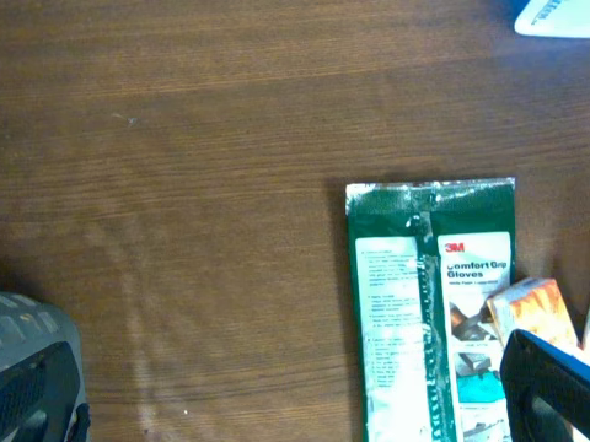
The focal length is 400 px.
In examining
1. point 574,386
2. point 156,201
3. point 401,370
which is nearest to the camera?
point 574,386

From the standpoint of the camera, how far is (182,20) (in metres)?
0.358

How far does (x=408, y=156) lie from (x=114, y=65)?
0.275 meters

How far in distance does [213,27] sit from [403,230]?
247mm

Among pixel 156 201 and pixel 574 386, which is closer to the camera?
pixel 574 386

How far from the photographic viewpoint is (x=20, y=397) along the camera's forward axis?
0.073 metres

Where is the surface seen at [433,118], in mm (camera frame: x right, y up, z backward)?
(121, 90, -355)

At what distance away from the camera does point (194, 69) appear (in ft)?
1.164

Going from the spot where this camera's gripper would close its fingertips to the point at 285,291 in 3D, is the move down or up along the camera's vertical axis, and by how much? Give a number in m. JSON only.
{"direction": "down", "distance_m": 0.026}

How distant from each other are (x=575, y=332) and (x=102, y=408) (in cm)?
40.4

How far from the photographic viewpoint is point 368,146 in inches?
13.85

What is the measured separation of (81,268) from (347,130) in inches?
10.24

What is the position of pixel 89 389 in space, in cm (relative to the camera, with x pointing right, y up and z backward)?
(-17.4, -14.3, -32.8)

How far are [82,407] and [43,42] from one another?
1.057 ft

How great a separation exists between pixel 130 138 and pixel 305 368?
251 mm

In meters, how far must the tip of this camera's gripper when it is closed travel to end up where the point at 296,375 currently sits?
0.257

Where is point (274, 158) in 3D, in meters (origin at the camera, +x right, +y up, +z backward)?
(-0.018, 0.054, -0.349)

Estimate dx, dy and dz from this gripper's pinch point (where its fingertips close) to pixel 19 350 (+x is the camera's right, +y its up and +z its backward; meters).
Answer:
(-0.173, -0.049, -0.152)

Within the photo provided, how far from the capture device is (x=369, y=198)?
339 millimetres

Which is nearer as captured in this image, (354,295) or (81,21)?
(354,295)

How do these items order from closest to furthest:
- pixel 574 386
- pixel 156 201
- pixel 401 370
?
pixel 574 386 → pixel 401 370 → pixel 156 201

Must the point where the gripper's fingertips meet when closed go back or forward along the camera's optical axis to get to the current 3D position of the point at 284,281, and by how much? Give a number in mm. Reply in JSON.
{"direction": "forward", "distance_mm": 245}

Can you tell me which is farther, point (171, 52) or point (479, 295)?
point (171, 52)

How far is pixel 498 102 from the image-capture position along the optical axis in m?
0.358

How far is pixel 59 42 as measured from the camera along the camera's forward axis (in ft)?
1.163

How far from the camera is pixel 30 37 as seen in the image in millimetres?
354

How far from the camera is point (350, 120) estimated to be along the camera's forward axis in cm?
35.4
